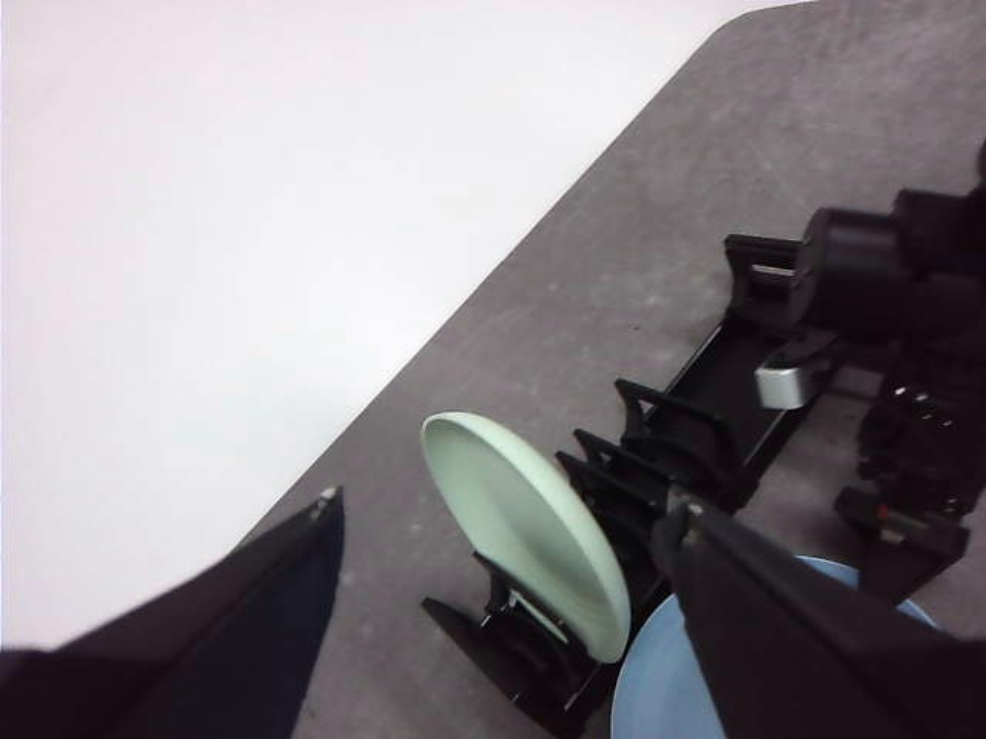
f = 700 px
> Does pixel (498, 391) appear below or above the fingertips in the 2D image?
Above
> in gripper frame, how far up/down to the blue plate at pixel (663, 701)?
Down: 11.5 inches
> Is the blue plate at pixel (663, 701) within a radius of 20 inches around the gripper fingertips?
Yes
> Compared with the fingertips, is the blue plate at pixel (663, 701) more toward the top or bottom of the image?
Bottom
